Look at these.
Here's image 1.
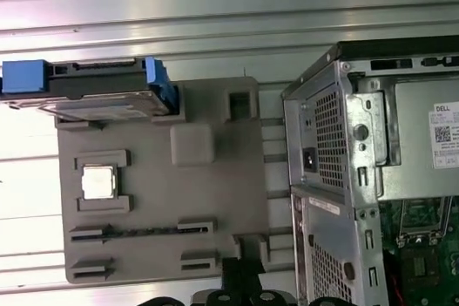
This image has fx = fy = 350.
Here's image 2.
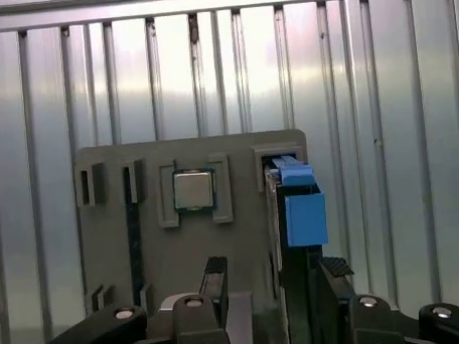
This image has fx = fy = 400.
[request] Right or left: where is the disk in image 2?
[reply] right
